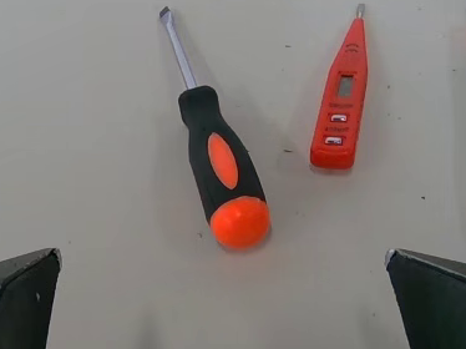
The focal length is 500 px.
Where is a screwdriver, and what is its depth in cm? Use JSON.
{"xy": [333, 146], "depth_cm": 19.0}
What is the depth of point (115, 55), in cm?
26.5
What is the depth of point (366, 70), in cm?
21.0
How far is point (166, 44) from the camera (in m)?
0.262
